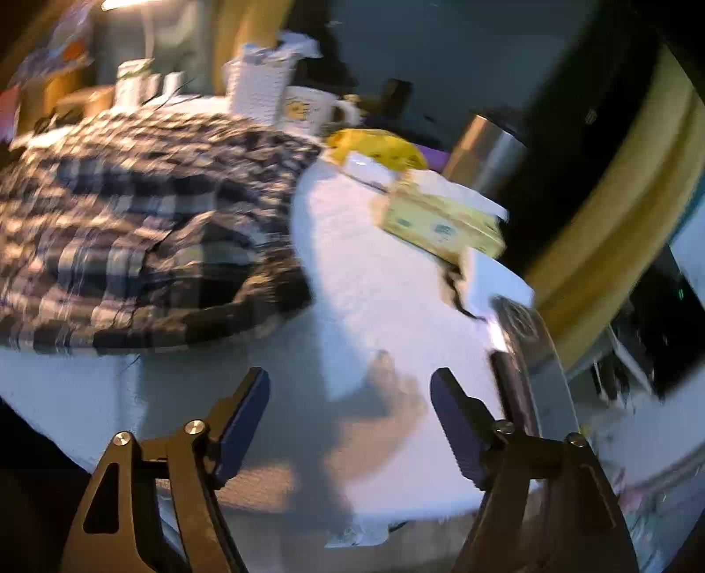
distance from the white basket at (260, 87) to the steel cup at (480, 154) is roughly 36.3 centimetres
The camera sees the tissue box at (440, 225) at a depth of 23.5 centimetres.
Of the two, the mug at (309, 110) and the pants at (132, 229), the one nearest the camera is the pants.
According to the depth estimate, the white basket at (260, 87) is 33.2 centimetres from the camera.
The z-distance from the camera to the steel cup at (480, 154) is 26.1 centimetres.
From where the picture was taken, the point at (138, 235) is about 13.6 centimetres away.
